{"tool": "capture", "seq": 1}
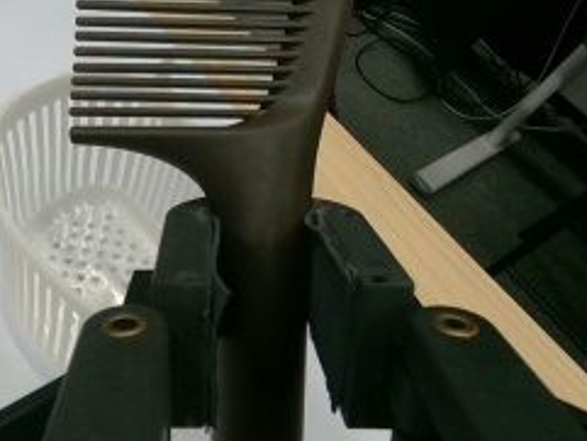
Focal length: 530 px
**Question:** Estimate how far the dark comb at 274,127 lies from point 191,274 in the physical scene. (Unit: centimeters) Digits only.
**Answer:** 3.1

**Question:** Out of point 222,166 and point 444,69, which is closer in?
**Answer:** point 222,166

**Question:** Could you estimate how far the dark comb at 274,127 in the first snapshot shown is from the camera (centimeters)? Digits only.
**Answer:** 9.1

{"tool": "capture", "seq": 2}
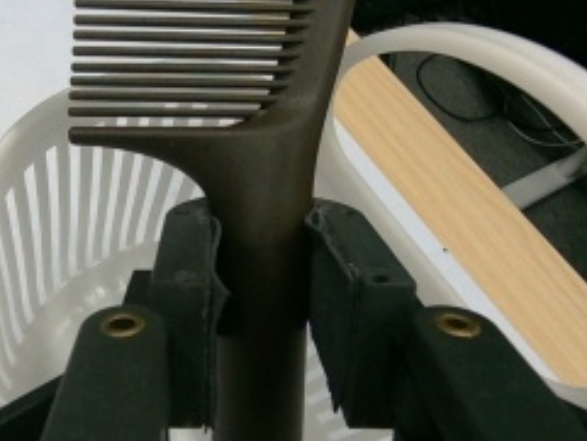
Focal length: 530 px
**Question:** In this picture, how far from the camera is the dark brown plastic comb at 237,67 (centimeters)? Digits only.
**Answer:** 8.8

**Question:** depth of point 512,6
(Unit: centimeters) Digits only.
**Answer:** 157.0

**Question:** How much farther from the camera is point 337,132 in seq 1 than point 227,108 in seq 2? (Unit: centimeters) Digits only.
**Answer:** 35.5

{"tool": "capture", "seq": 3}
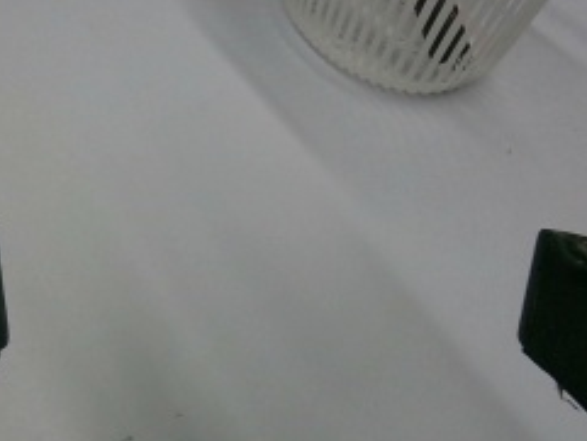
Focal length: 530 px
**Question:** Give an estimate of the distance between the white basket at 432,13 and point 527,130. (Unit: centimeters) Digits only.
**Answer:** 8.5

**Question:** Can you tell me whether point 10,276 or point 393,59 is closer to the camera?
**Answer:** point 10,276

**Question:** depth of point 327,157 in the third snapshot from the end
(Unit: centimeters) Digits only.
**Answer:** 42.4

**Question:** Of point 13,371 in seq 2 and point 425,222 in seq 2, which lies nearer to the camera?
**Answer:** point 13,371 in seq 2

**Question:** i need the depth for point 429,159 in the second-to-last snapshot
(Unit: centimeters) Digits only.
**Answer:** 33.0

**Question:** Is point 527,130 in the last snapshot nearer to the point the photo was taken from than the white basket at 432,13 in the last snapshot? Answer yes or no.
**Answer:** No

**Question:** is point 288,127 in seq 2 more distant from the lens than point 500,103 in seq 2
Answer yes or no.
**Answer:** No

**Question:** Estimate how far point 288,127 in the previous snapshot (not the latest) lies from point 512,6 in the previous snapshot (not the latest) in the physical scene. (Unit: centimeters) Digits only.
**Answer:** 170.6

